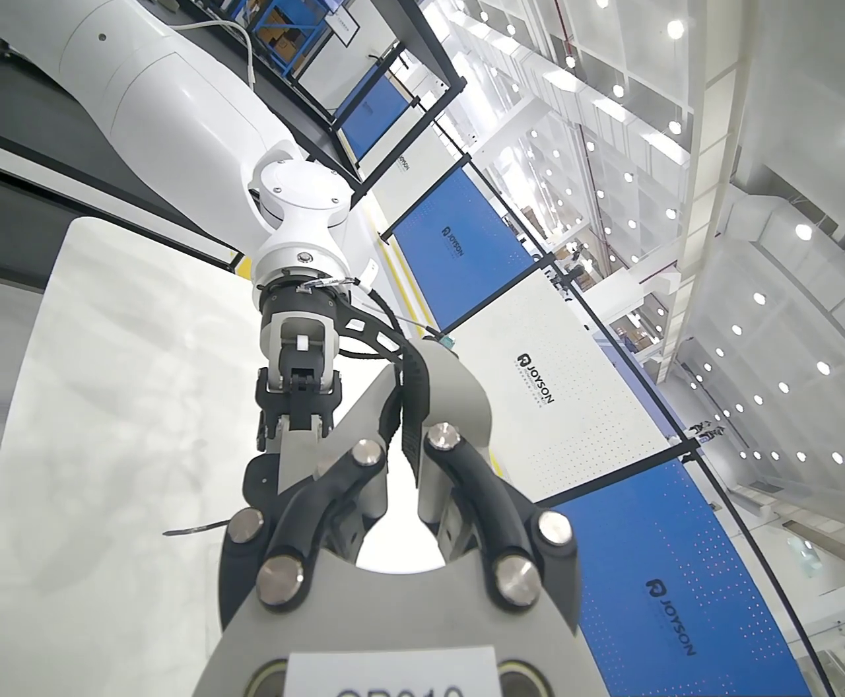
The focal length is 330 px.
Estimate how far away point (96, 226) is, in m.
0.337
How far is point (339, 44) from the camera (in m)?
1.785
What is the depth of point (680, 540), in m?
0.968
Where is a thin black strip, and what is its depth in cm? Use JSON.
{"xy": [465, 158], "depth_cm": 176.0}
